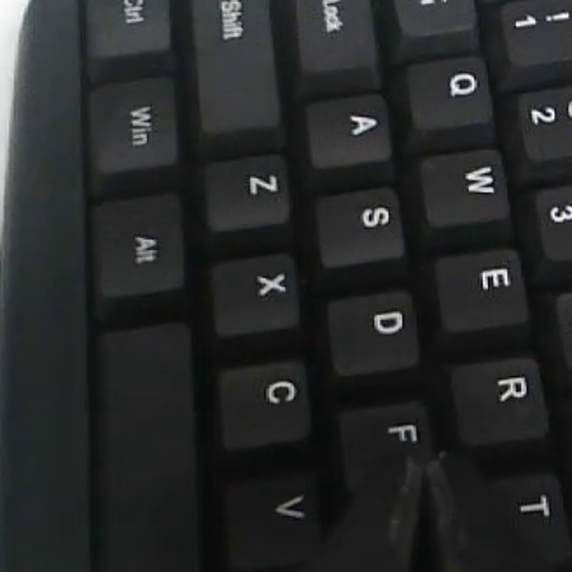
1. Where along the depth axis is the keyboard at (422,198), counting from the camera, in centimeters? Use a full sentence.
The keyboard at (422,198) is at a depth of 14.9 centimeters.
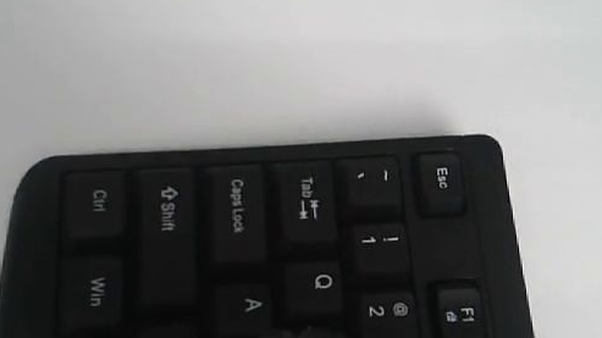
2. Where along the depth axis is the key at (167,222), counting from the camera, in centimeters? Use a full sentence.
The key at (167,222) is at a depth of 16.1 centimeters.
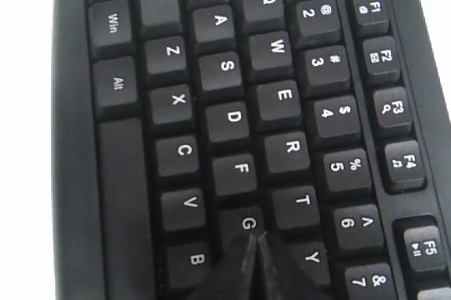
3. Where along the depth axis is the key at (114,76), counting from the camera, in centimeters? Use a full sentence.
The key at (114,76) is at a depth of 14.2 centimeters.
